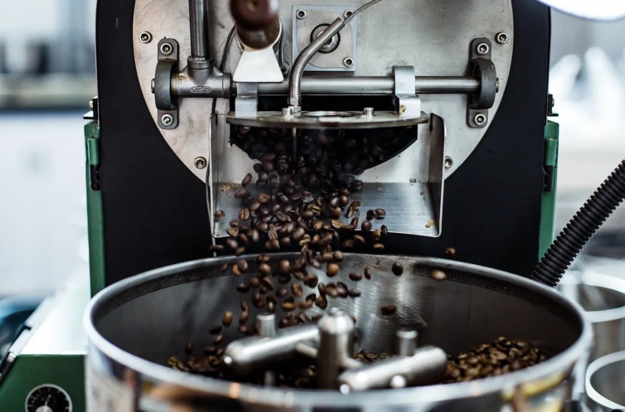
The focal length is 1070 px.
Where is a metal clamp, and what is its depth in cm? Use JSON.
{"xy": [165, 84], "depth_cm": 97.4}
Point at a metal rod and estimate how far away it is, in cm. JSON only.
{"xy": [372, 85], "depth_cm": 97.6}
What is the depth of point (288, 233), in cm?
97.5
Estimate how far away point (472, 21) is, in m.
1.009
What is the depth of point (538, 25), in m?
1.018
